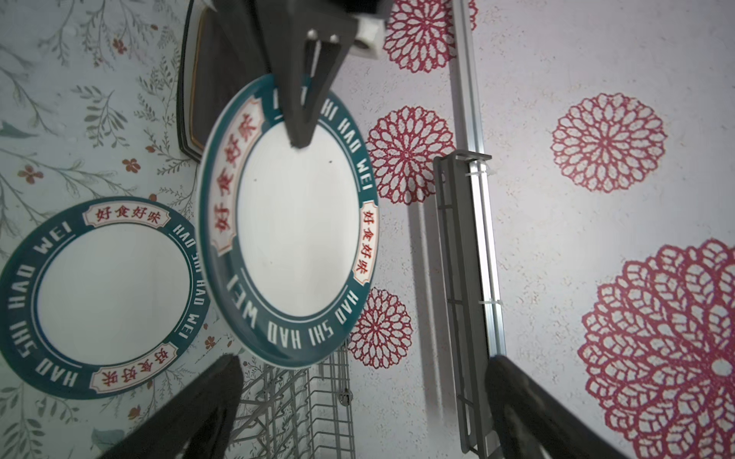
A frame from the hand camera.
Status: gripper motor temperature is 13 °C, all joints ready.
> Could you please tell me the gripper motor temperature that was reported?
13 °C
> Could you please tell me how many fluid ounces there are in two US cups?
16 fluid ounces
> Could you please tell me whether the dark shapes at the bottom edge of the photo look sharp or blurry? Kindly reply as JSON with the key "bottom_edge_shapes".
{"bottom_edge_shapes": "blurry"}
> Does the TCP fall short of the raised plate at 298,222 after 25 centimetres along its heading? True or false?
False
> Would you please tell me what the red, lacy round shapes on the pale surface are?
They are red flower-like decorative patterns.
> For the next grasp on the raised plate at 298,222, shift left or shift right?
left
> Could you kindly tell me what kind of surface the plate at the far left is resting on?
It is resting on a pale surface with a leaf and flower pattern.
